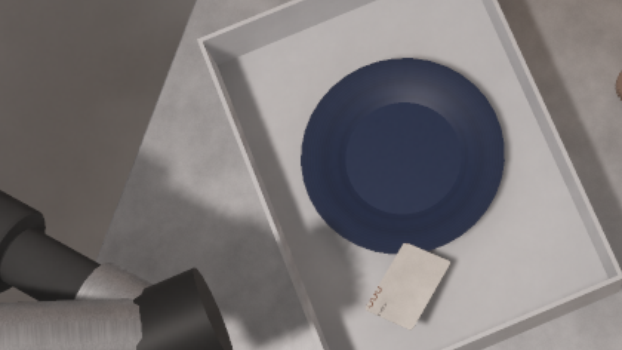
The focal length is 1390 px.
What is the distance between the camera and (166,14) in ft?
7.58

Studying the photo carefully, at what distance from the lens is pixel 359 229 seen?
143.2 cm

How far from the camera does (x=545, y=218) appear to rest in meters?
1.42

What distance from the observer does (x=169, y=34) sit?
2.35 m

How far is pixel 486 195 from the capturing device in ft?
4.66

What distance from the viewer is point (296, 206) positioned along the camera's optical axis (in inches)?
57.54

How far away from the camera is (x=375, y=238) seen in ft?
4.68

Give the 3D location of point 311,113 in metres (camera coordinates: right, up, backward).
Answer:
(0.001, 0.066, -1.487)

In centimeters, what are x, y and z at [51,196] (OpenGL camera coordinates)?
(-37.9, -3.2, -207.2)

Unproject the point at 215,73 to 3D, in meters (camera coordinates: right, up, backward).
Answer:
(-0.098, 0.104, -1.443)

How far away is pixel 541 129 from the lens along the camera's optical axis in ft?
4.73

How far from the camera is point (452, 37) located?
1.49 meters
